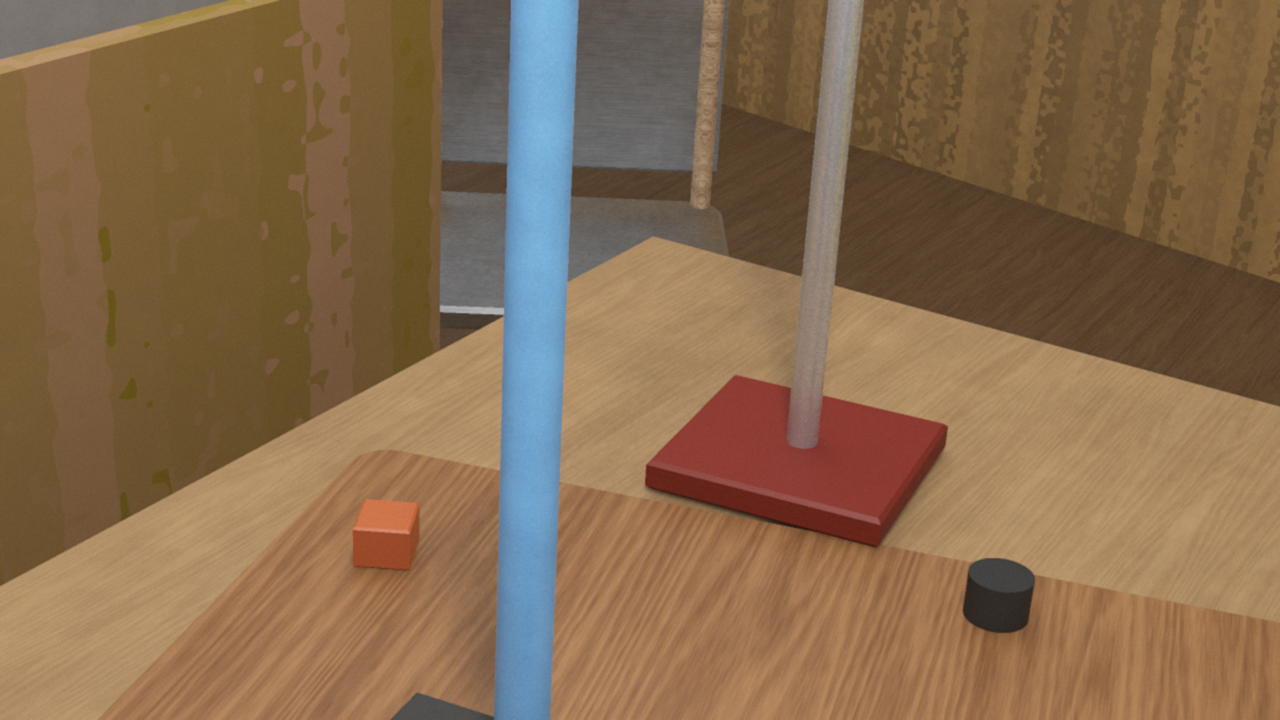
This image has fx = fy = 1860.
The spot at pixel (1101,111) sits 3919 mm from the camera.
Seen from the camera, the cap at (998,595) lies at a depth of 764 mm.
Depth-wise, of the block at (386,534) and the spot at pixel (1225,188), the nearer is the block at (386,534).
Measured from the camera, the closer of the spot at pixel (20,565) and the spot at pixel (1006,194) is the spot at pixel (20,565).
